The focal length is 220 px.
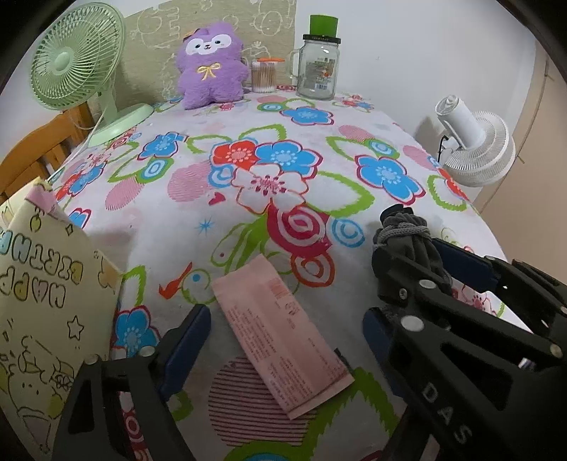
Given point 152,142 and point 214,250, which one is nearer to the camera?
point 214,250

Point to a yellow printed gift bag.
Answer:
[38,301]

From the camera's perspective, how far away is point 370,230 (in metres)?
0.161

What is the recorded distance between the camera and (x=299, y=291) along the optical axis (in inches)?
5.13

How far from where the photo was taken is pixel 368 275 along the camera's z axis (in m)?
0.138

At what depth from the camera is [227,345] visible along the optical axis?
0.360ft

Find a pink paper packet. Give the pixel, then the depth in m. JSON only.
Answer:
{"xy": [279, 336], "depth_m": 0.107}

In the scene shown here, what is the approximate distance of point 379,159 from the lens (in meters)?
0.226

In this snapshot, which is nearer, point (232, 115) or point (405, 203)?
point (405, 203)

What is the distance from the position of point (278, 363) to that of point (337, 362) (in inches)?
1.19

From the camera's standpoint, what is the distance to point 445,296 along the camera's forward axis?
63mm

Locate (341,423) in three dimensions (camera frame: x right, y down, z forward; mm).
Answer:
(30, 93, 85)

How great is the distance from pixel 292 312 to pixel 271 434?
0.232 feet

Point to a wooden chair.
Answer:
(38, 145)

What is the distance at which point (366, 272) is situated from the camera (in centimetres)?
13.9

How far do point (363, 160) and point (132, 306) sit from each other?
25.7cm

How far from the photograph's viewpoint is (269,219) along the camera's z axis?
0.163m

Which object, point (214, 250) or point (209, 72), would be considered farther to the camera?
point (209, 72)

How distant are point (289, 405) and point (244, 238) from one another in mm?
111

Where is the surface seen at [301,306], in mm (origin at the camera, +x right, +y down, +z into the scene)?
(9, 34, 125)
